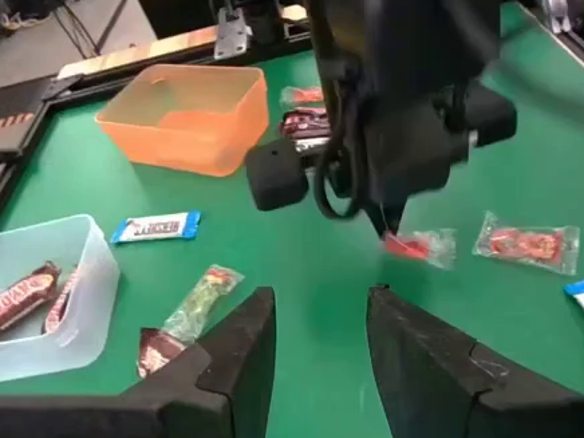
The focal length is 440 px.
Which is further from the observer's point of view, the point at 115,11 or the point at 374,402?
the point at 115,11

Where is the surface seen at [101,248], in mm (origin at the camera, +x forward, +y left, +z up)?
(390, 174, -27)

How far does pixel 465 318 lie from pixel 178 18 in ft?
4.728

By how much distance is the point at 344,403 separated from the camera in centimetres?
29.7

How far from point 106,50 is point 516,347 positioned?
10.846 feet

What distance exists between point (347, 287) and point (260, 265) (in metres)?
0.083

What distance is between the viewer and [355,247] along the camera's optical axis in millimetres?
385

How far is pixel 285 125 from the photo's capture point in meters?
0.500

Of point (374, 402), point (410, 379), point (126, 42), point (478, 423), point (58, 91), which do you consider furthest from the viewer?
point (126, 42)

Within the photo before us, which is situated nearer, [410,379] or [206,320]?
[410,379]

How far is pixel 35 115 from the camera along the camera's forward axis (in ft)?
2.177

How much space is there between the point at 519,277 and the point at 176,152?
0.360m

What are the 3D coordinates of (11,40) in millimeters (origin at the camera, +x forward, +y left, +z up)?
(3550, 2331, 1479)

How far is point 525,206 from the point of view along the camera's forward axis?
14.81 inches

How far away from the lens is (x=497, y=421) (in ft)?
0.173

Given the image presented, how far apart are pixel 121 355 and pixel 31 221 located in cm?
25.2

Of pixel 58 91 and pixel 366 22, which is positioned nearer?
pixel 366 22

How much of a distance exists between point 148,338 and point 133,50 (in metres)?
0.634

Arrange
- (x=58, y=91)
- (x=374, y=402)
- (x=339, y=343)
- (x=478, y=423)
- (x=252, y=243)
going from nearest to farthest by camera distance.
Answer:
(x=478, y=423) < (x=374, y=402) < (x=339, y=343) < (x=252, y=243) < (x=58, y=91)

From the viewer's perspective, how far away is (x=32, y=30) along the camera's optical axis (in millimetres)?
3611

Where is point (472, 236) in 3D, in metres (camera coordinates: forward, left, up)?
(0.367, -0.151, -0.015)

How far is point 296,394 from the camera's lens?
30.8 centimetres

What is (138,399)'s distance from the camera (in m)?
0.035
